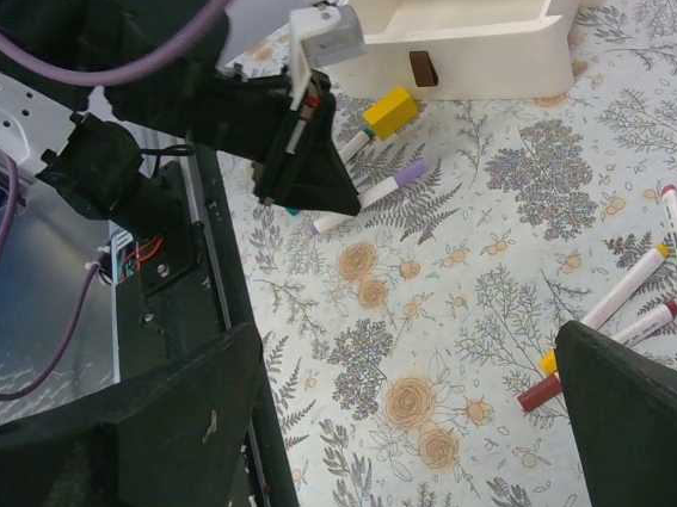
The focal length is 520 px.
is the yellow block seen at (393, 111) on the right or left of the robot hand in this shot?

left

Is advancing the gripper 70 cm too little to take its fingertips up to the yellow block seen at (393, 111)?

Nope

